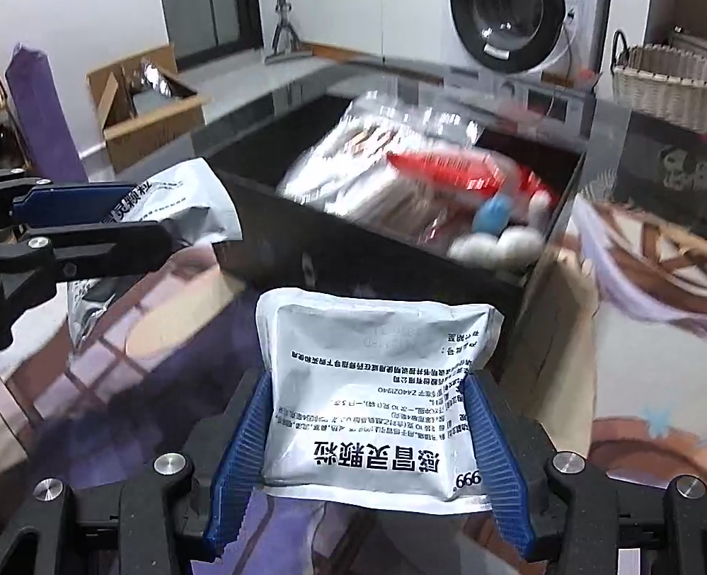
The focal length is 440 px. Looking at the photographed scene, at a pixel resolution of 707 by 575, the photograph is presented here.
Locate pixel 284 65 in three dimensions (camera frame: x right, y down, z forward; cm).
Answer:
(-37.9, -119.2, 211.0)

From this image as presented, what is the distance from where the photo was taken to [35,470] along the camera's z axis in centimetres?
16.1

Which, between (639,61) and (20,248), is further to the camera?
(639,61)

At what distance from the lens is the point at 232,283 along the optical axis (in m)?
0.251

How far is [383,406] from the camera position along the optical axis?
0.119 meters

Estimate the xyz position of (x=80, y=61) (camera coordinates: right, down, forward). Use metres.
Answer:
(-0.942, -0.757, 1.116)

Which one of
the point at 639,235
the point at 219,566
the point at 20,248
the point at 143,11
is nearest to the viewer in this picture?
the point at 20,248

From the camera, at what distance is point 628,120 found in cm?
44.2

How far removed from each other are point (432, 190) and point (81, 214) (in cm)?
15.3

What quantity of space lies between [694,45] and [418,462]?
1.531 m

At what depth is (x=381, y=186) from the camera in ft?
0.665

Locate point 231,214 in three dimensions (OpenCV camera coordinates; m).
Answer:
(-0.044, -0.026, 0.150)

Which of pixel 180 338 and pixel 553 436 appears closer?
pixel 553 436

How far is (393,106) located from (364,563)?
0.765 ft

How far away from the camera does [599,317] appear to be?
8.39 inches

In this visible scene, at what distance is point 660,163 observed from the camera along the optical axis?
392mm

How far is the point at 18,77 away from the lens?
0.796 meters

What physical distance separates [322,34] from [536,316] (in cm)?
226.5

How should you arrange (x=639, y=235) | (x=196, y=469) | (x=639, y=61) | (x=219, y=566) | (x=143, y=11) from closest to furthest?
(x=196, y=469) < (x=219, y=566) < (x=639, y=235) < (x=639, y=61) < (x=143, y=11)

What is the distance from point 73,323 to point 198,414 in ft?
0.245

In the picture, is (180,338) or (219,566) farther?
(180,338)

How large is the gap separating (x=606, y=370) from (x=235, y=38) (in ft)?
8.142

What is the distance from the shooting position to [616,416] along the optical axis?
17.0 centimetres
